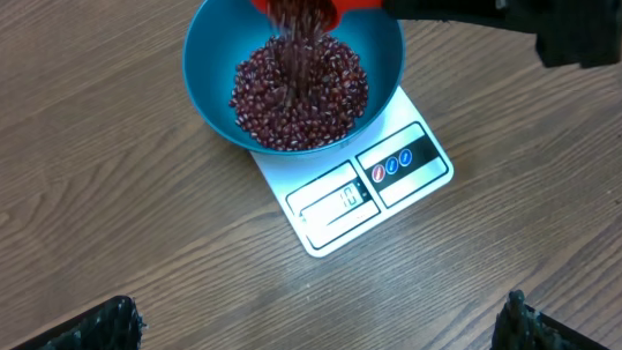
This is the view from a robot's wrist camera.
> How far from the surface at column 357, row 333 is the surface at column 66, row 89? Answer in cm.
39.3cm
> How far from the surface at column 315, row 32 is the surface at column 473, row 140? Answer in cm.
19.3cm
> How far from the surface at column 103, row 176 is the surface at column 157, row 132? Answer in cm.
6.9cm
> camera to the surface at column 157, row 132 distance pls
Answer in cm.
38.9cm
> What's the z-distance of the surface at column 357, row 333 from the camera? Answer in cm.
31.8cm
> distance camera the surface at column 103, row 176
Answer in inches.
15.0in
